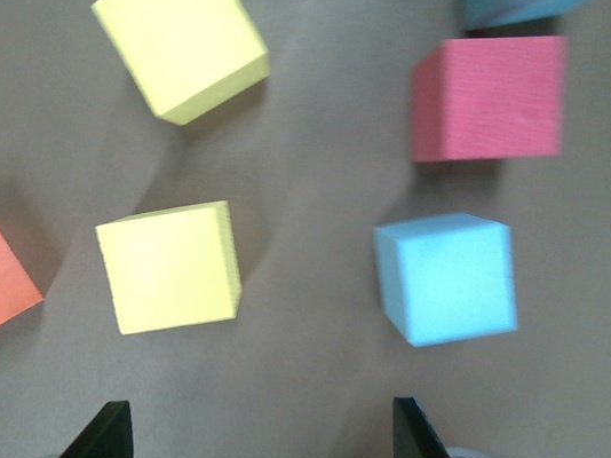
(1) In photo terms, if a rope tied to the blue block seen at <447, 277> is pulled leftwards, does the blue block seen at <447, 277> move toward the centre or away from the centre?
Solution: toward the centre
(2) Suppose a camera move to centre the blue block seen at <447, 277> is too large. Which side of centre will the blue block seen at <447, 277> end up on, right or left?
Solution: left
